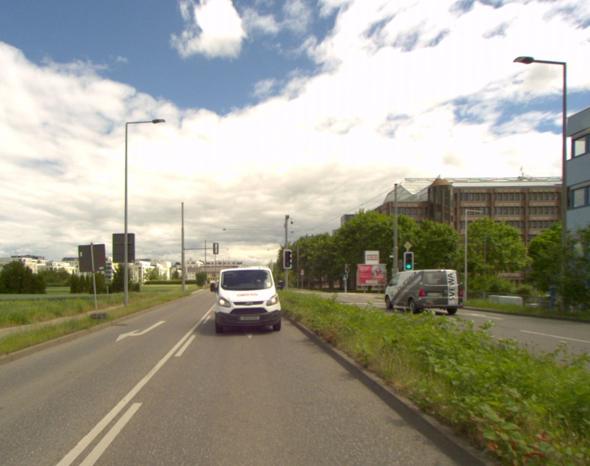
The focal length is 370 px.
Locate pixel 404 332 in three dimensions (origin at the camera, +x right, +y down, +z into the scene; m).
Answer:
(2.10, 1.98, 7.44)

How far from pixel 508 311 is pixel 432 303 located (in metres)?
5.05

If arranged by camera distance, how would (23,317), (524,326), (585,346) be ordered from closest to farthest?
(585,346)
(524,326)
(23,317)

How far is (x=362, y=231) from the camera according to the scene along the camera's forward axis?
2596 inches

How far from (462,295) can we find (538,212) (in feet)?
282

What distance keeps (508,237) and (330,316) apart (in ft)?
176

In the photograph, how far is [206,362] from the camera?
717cm

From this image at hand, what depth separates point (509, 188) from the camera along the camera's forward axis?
3465 inches

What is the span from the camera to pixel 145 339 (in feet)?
32.5

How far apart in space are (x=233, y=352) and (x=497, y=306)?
15827mm

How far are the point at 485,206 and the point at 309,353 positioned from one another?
290ft

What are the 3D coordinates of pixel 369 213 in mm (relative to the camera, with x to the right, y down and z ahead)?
(12365, -3089, 68411)

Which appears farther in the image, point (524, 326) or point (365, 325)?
point (524, 326)

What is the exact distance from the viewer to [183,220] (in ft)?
140

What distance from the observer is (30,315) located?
748 inches

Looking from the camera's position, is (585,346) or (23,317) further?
(23,317)

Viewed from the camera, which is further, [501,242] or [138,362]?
[501,242]

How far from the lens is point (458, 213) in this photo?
86170 mm

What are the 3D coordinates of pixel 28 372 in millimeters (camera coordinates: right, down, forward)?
(-5127, 2642, 6133)

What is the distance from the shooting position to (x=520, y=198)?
3498 inches

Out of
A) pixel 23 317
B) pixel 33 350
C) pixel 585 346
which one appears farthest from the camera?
pixel 23 317

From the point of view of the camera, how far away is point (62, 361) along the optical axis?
280 inches

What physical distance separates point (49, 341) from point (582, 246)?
18.1 metres
